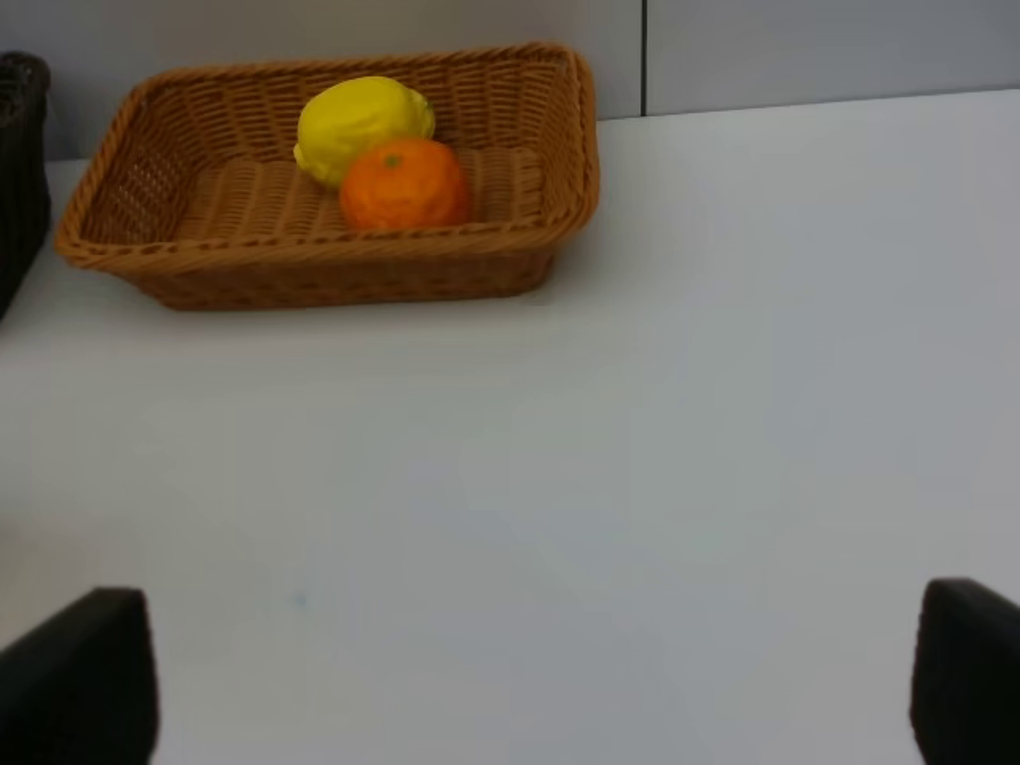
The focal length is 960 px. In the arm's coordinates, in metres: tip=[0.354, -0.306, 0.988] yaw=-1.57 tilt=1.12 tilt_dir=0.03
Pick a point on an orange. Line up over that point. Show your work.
Orange: pixel (407, 184)
Spot straight below the gripper: below the picture
Error right in the picture: about -0.072 m
Error up in the picture: about 0.381 m
Picture right, in the arm's axes = (cos(yaw), sin(yaw)) = (cos(-1.57), sin(-1.57)) = (0.001, -1.000)
Picture up, in the arm's axes = (-sin(yaw), cos(yaw)) = (1.000, 0.001)
Move = error right * picture right + error up * picture up = -0.072 * (0.001, -1.000) + 0.381 * (1.000, 0.001) = (0.381, 0.072) m
Goal = tip + move = (0.354, -0.306) + (0.381, 0.072) = (0.735, -0.234) m
Distance to move = sqrt(0.381^2 + 0.072^2) = 0.388 m
Already lined up (within 0.02 m)? 0.388 >= 0.02, so no
